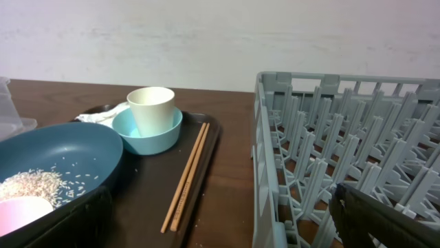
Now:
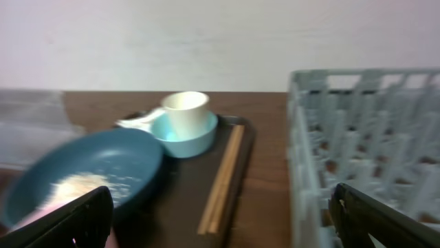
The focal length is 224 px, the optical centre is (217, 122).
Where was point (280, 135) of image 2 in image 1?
[245, 134]
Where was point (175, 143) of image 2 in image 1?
[138, 140]
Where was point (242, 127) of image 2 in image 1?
[207, 124]
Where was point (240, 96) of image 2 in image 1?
[208, 94]
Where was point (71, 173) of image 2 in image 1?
[17, 170]
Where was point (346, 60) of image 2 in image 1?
[308, 64]
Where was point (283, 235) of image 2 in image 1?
[243, 230]
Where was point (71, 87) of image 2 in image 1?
[22, 75]
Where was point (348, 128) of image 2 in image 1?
[308, 129]
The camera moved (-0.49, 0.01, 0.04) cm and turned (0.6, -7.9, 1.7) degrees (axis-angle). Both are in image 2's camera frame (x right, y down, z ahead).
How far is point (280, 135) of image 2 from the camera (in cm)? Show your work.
Same point in image 1: (245, 134)
Lens distortion: small
With the camera's turn undone = (245, 134) rotated by (-0.6, 7.9, -1.7) degrees = (278, 135)
Shift in x = 278 − 280 = -2 px, too small to triangulate
Estimated depth ≈ 42.6 cm
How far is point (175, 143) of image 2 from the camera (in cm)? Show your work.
Same point in image 1: (138, 140)
Lens distortion: small
With the camera's turn undone = (138, 140) rotated by (-0.6, 7.9, -1.7) degrees = (172, 143)
Shift in x = 172 − 175 = -3 px, too small to triangulate
Estimated depth ≈ 35.6 cm
